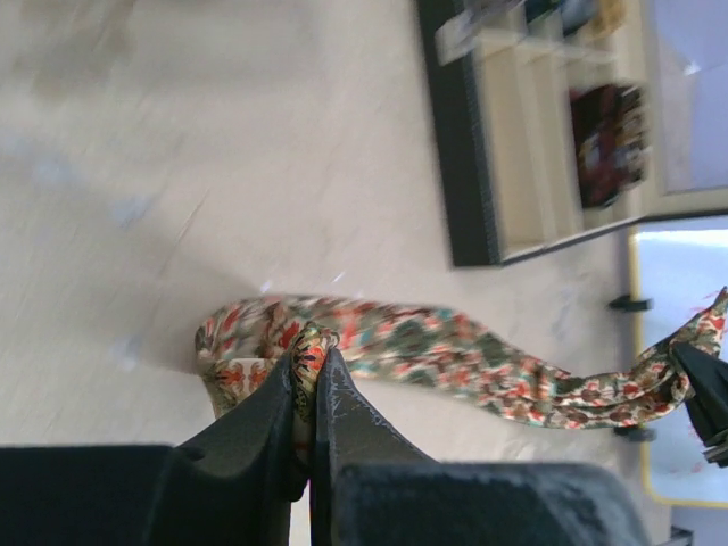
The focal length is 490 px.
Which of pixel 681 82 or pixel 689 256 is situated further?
pixel 681 82

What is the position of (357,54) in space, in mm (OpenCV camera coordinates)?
(-5, -151, 338)

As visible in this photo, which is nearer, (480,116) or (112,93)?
(112,93)

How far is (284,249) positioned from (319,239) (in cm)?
2.7

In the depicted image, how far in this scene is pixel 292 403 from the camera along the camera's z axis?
103mm

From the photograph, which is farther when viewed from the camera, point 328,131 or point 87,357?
point 328,131

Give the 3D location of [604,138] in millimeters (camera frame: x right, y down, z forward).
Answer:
(208, -117, 434)

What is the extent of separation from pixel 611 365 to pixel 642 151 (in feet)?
0.82

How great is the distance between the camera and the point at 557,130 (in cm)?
41.8

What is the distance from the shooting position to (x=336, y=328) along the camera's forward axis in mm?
307

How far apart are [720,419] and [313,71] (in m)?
0.42

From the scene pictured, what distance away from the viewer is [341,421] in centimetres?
9.0

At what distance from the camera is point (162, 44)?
0.821ft

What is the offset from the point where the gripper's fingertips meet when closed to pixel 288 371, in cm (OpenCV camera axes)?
(-0.5, -0.1, -2.2)

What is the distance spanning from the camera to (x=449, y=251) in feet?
1.30

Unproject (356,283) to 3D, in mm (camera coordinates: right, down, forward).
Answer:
(-6, 7, 334)

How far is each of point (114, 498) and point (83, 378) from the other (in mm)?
227

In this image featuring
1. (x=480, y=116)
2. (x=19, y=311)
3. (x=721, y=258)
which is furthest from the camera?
(x=721, y=258)

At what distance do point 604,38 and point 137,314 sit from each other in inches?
18.85

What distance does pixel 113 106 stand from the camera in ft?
0.77

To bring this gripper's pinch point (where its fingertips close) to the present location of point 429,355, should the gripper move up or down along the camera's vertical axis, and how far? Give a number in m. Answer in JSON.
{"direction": "down", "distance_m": 0.034}

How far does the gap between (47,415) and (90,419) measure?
0.02m

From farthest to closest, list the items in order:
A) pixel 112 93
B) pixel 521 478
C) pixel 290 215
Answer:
pixel 290 215, pixel 112 93, pixel 521 478

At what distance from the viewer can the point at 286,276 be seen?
29.7 cm

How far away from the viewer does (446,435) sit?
39.3 centimetres

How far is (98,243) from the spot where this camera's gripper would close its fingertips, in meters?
0.14

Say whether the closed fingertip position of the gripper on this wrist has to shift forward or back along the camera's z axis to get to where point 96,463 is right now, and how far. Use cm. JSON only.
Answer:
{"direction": "back", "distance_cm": 11.5}
